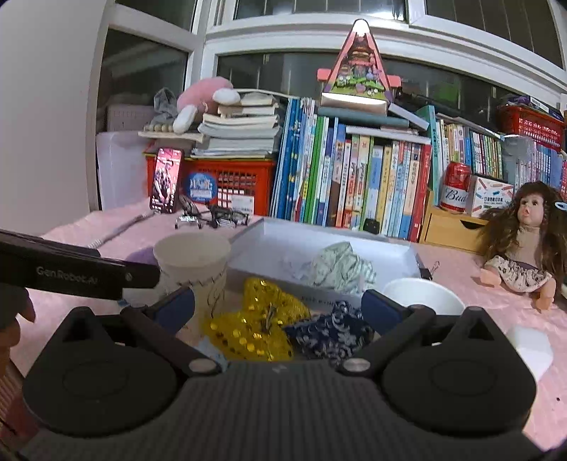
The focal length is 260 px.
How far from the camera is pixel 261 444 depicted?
3.4cm

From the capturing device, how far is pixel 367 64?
574 millimetres

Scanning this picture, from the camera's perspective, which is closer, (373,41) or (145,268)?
(145,268)

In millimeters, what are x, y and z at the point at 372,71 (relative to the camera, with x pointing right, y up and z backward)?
(238, 403, -573)

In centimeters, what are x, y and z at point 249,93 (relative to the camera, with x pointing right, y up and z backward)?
(-7.8, 33.2, -59.8)

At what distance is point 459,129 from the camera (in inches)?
20.30

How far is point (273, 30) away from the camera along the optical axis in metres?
0.691

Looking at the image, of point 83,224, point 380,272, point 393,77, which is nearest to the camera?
point 380,272

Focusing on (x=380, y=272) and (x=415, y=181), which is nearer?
(x=380, y=272)

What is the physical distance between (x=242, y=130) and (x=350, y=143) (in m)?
0.250

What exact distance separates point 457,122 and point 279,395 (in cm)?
70.8

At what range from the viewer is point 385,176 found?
1.937 ft

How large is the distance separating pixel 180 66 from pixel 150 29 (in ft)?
0.699

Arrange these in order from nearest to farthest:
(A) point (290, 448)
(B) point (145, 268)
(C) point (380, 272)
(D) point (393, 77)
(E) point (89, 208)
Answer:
(A) point (290, 448), (B) point (145, 268), (C) point (380, 272), (E) point (89, 208), (D) point (393, 77)

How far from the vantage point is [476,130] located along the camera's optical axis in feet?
1.653

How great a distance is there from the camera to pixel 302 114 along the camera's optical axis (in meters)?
0.559

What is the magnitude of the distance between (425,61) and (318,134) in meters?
0.445

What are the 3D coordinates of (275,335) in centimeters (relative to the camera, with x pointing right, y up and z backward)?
(-0.5, -9.4, -21.5)

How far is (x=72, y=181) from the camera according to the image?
1.495 ft

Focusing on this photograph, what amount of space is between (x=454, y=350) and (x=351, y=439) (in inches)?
1.54

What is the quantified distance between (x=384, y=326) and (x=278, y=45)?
0.874 meters

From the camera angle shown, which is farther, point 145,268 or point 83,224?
point 83,224

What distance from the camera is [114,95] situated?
0.535m
